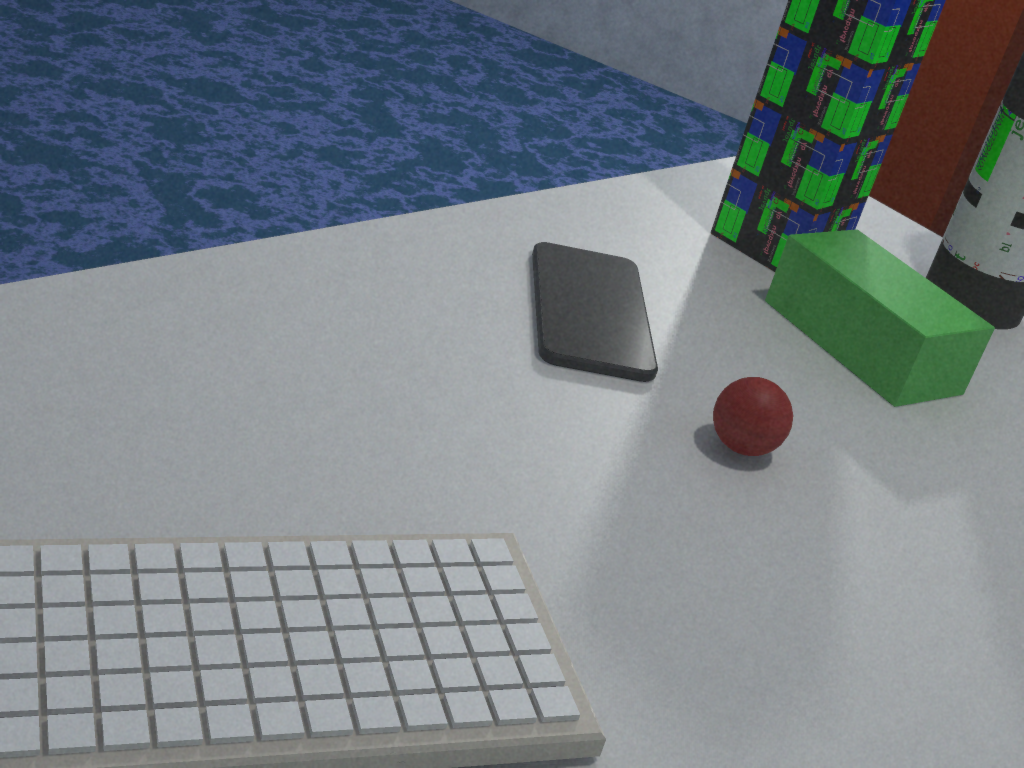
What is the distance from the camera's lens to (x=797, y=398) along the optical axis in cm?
87.4

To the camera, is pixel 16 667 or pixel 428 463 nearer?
pixel 16 667

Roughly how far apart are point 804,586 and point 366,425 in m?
0.240

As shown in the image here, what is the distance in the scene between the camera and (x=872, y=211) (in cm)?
117.1

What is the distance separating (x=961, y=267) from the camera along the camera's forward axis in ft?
3.335

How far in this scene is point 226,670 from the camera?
551mm

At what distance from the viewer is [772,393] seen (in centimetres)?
78.1

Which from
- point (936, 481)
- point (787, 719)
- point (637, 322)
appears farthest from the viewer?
point (637, 322)

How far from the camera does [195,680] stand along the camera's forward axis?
547 mm

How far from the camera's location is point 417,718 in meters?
0.552

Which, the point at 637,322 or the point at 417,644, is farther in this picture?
the point at 637,322

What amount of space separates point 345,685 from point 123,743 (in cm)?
9.2

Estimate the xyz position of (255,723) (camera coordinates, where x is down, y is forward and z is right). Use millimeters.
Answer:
(129, 535, -97)

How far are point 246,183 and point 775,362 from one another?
1.750 meters

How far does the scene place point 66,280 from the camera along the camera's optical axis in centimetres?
79.6

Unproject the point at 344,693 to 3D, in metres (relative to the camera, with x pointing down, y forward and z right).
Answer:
(0.123, 0.559, -0.066)

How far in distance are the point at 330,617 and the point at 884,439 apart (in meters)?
0.407
